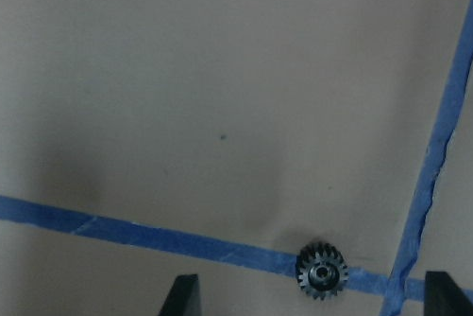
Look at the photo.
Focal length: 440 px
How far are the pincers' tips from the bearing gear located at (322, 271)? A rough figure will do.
3cm
